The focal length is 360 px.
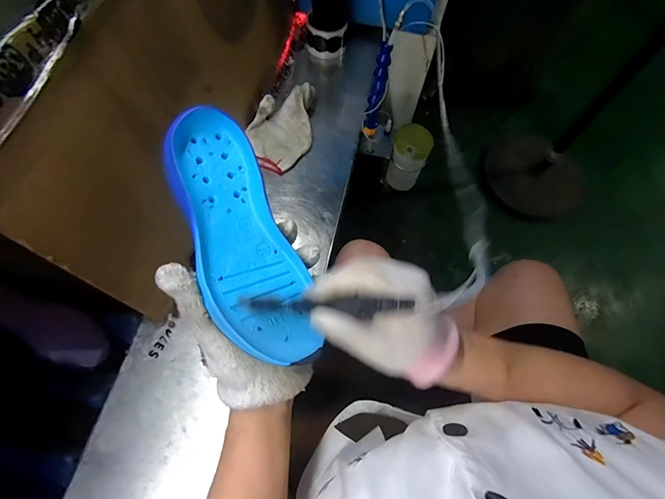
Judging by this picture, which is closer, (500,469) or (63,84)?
(500,469)

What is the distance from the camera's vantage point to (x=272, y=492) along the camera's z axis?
11.65 inches

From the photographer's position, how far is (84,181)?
1.100ft

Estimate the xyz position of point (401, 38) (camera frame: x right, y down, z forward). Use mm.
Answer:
(148, -452, 774)

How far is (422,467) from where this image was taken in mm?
231

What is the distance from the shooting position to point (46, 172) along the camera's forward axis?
29.5cm

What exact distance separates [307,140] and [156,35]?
0.290 metres

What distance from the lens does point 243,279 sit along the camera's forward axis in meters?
0.315

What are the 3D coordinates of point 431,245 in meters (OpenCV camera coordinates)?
(0.360, -0.015, 1.321)

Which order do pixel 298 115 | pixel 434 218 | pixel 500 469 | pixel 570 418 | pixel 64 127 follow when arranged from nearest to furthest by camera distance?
1. pixel 500 469
2. pixel 570 418
3. pixel 64 127
4. pixel 298 115
5. pixel 434 218

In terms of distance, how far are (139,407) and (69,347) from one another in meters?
0.148

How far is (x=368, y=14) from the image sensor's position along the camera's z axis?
720 mm

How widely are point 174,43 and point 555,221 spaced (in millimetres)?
1495

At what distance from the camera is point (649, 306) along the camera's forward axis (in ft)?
4.064

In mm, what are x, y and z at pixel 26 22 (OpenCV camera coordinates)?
(-218, -162, 258)

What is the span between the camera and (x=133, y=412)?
0.456m

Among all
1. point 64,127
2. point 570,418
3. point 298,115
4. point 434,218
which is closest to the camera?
point 570,418

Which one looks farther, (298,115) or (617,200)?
(617,200)

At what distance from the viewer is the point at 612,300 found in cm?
128.0

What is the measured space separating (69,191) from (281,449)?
0.294 meters

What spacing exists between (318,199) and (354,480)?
1.427 feet

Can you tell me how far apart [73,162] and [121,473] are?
1.191 feet

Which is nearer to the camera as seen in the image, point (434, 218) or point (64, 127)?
point (64, 127)
